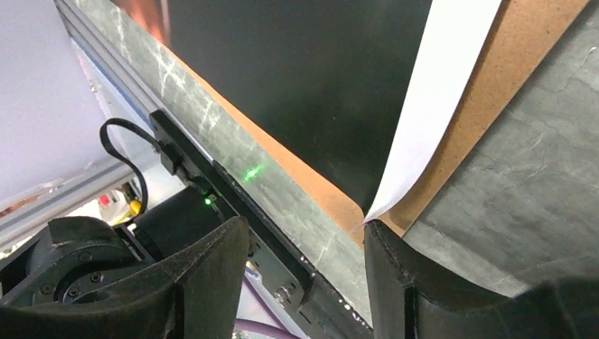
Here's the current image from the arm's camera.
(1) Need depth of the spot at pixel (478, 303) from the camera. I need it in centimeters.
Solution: It's 6.5 cm away.
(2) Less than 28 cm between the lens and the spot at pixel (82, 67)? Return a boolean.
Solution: false
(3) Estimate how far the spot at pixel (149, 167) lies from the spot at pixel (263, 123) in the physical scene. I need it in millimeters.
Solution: It's about 337 mm.
